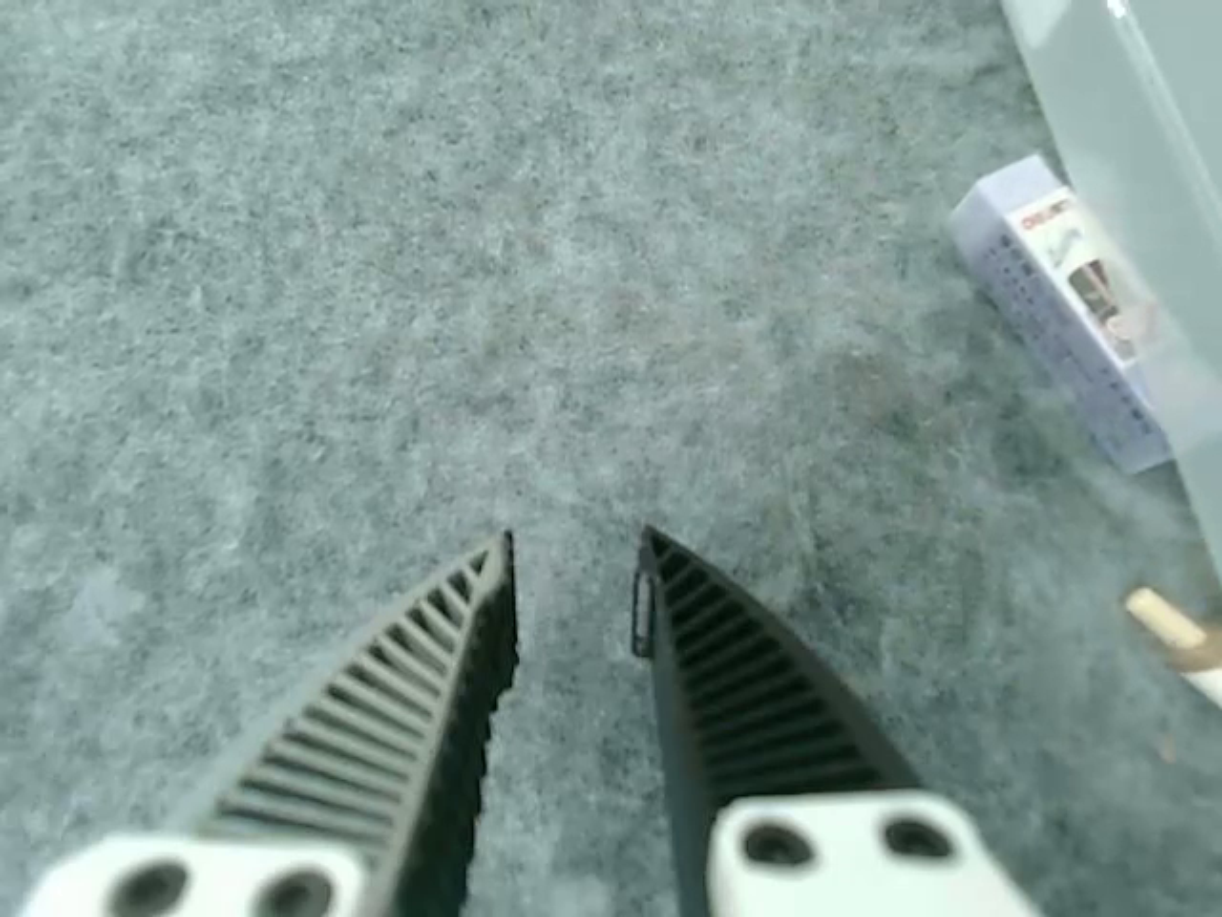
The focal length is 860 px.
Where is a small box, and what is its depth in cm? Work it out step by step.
Location: (1028, 243)
Endpoints: (983, 180), (1150, 406)
Size in the image = √((1150 − 983)² + (406 − 180)²) = 281 px
Actual size ≈ 5.2 cm
Distance = focal length × actual size / size in the image = 860 × 5.2 / 281 = 15.9 cm
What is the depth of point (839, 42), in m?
0.19
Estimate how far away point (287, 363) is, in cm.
17.6
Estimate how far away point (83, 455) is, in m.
0.17
